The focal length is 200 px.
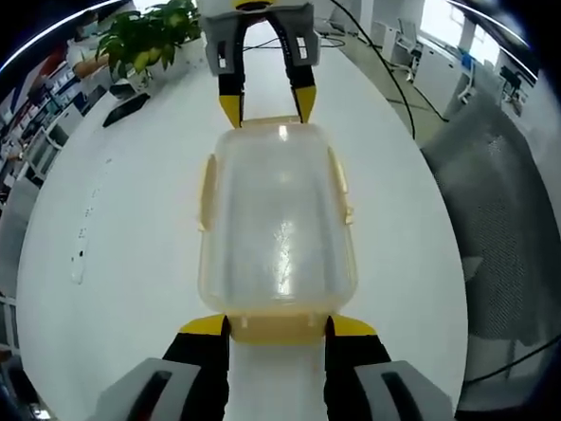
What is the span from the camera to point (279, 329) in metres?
0.11

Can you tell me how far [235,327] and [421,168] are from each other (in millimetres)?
321

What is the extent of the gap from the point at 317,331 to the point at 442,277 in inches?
7.43

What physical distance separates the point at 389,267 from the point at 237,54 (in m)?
0.26

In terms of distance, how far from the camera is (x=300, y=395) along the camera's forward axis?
0.13m

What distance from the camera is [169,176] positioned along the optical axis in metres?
0.26

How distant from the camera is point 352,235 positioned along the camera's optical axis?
0.681 ft

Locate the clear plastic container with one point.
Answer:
(277, 212)

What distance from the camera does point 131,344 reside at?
0.15 meters

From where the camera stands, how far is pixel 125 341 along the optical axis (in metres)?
0.15

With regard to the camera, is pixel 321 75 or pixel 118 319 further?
pixel 321 75

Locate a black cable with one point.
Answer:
(391, 75)

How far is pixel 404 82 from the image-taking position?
2284 mm

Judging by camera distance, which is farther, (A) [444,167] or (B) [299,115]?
(A) [444,167]

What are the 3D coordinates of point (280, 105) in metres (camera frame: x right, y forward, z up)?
(-0.001, 0.329, 0.190)

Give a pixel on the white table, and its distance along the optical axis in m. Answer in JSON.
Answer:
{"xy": [120, 236], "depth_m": 0.219}

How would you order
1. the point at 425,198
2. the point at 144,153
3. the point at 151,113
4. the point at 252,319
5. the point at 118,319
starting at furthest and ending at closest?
the point at 151,113
the point at 144,153
the point at 425,198
the point at 118,319
the point at 252,319

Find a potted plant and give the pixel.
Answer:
(149,37)

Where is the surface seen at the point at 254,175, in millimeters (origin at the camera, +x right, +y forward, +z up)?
(-26, 198, 35)

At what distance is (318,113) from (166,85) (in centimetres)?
48.7

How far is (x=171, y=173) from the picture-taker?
265mm
